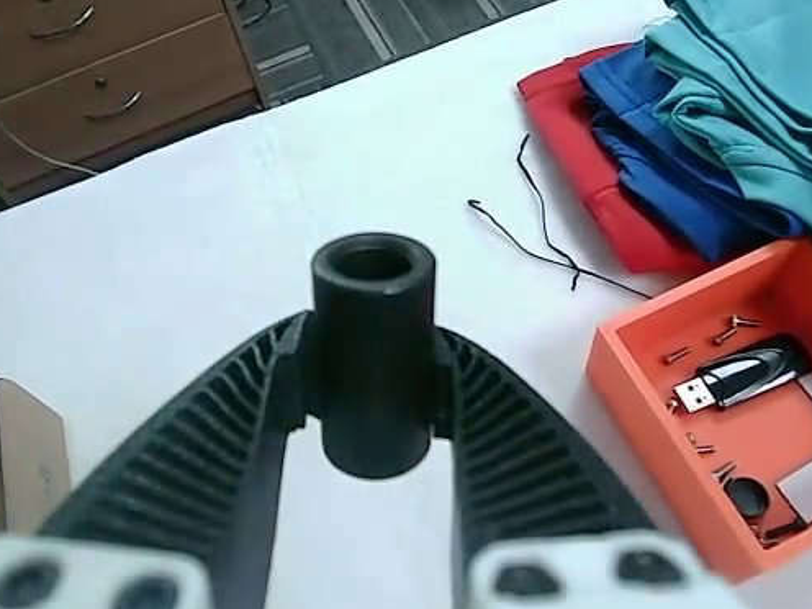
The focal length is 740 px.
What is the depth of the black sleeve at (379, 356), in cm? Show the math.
Physical span: about 2.2 cm
Edge pixels: (310, 356), (436, 356)
Span in the image = 436 - 310 = 126 px
Depth = focal length * physical span / span in the image = 740 * 2.2 / 126 = 12.9 cm
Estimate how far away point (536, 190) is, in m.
0.39
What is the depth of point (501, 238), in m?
0.38
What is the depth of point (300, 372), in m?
0.12
